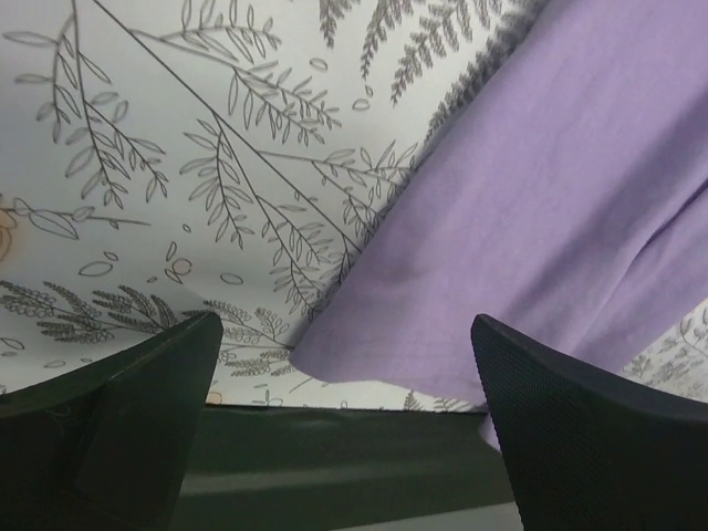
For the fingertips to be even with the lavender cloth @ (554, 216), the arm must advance 50 millimeters.
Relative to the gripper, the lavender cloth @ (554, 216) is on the right.
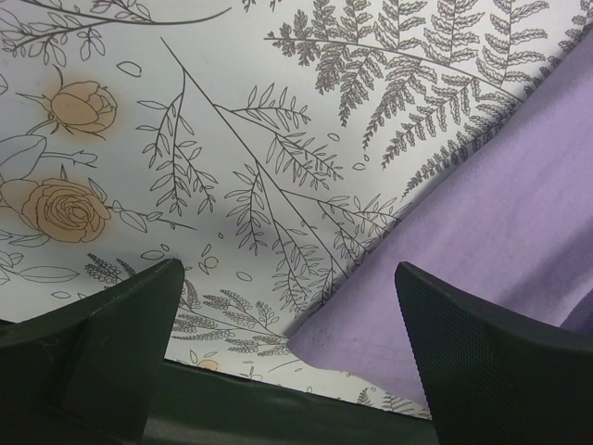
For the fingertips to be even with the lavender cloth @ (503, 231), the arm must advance 30 millimeters.
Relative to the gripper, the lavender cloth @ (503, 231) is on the right.
